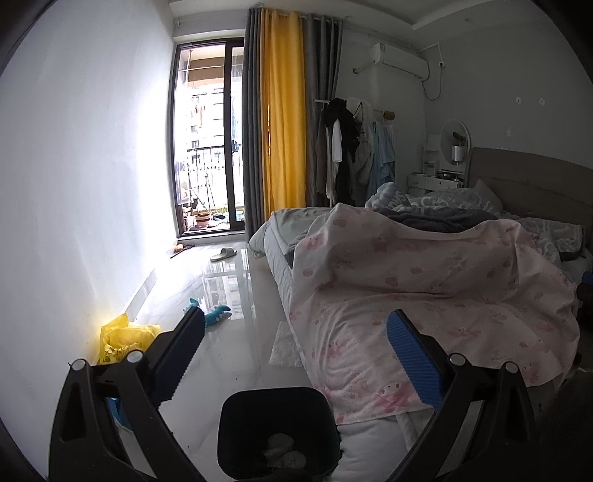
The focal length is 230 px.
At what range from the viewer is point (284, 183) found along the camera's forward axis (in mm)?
2030

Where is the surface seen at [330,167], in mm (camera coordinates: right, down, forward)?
(310, -692, 1932)

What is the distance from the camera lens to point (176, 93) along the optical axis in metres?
1.760

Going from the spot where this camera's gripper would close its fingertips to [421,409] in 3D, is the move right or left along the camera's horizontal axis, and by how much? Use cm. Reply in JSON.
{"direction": "right", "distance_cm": 16.7}

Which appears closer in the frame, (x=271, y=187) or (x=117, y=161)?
(x=117, y=161)

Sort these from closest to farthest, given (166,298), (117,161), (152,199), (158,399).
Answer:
(158,399)
(117,161)
(166,298)
(152,199)

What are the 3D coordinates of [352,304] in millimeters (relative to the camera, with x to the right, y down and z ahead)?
(119, 121, 452)

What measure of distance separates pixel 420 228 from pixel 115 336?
1.147 meters

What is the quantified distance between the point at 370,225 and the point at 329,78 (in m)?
2.103

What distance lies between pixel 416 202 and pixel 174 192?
214.3 cm

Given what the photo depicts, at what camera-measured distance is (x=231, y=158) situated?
215.6 centimetres

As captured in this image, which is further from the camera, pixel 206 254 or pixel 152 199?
pixel 206 254

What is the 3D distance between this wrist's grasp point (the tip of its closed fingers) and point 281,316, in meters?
1.037

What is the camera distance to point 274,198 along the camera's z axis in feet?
6.836

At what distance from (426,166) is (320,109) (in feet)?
5.002

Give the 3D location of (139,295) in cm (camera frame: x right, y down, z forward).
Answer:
(-96.1, 30.9, 115.3)

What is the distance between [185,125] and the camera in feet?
7.276

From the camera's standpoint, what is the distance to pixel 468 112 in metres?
1.617

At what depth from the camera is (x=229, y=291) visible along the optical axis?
4.425 ft

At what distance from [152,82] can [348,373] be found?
218.5 centimetres

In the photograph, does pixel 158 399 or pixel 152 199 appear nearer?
pixel 158 399

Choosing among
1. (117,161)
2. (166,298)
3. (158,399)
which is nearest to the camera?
(158,399)

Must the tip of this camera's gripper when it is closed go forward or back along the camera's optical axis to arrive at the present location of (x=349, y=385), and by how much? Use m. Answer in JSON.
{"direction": "forward", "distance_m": 0.197}

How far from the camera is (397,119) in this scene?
218.1 cm

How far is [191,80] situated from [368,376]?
11.729ft

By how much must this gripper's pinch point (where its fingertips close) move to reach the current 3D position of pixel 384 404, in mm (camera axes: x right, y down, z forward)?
(126, 187, 114)

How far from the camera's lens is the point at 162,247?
1.706m
